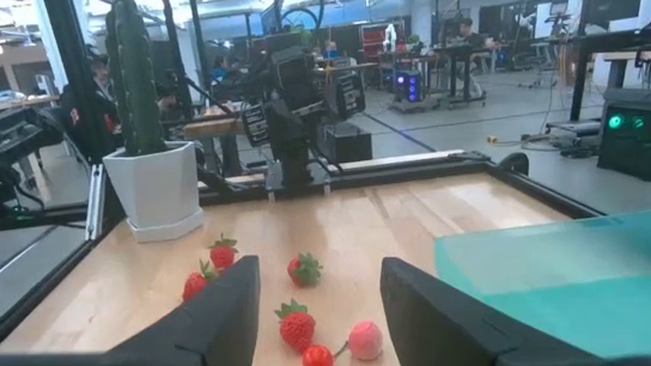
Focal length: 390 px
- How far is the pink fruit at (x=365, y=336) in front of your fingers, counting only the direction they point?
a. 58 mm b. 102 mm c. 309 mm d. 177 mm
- d
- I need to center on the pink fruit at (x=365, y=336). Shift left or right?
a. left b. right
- b
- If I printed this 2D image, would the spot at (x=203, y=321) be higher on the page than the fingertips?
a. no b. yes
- a
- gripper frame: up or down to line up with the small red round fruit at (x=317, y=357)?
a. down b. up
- a
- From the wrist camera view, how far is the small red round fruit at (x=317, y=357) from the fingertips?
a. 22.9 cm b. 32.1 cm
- a
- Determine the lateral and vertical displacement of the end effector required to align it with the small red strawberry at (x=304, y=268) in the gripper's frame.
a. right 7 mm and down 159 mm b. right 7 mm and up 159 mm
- a
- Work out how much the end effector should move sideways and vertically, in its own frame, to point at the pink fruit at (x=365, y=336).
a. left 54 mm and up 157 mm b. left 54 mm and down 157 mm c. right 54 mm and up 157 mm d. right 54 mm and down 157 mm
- d
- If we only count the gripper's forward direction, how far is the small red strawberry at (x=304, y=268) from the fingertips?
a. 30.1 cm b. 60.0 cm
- a
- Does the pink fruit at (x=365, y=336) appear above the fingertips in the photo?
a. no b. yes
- a
